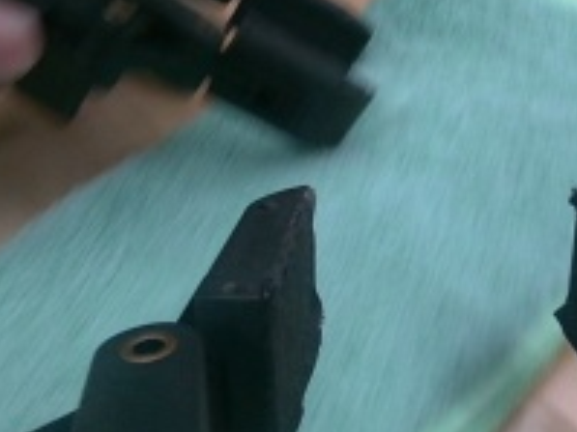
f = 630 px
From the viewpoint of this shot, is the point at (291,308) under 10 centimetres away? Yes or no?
Yes

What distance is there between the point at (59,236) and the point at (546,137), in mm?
Roughly 139 millimetres

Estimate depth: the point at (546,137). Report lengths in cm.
Roughly 16.5 centimetres

